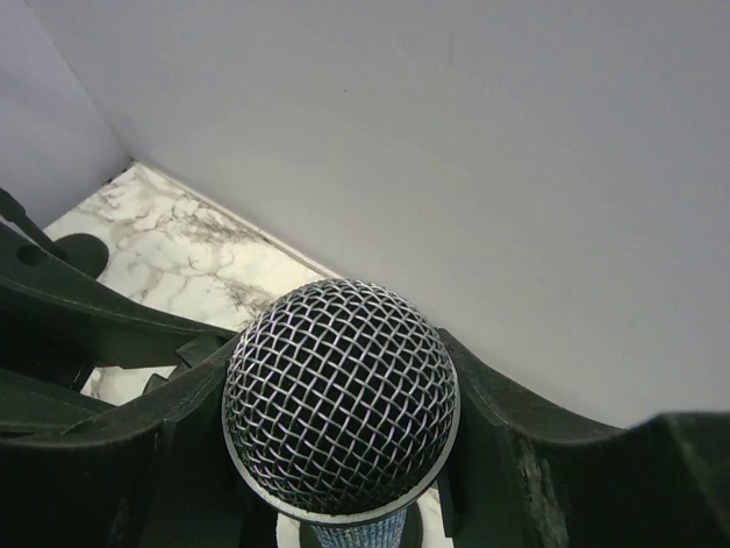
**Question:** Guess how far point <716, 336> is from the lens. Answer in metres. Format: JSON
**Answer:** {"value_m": 0.272}

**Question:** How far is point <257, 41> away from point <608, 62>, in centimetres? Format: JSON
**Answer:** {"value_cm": 26.6}

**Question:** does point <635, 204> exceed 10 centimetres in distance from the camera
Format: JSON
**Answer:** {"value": true}

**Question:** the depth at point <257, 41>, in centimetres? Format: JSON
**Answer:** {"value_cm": 36.2}

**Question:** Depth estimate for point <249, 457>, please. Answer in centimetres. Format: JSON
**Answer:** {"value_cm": 6.4}

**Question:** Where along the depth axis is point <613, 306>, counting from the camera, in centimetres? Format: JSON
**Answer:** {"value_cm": 31.1}

